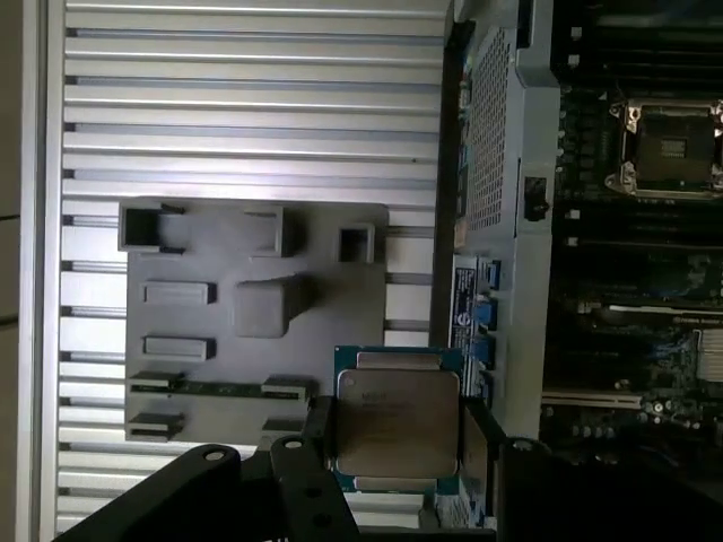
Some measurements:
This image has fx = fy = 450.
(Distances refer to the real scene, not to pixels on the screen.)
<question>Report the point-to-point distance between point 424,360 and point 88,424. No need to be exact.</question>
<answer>36 cm</answer>
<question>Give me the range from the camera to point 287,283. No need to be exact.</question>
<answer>26 cm</answer>
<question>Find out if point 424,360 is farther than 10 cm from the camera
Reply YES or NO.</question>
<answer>YES</answer>
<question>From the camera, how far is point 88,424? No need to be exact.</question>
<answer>39 cm</answer>
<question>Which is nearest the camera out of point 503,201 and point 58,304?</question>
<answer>point 503,201</answer>
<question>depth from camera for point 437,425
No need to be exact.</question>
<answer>16 cm</answer>
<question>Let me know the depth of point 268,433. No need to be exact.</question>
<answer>35 cm</answer>
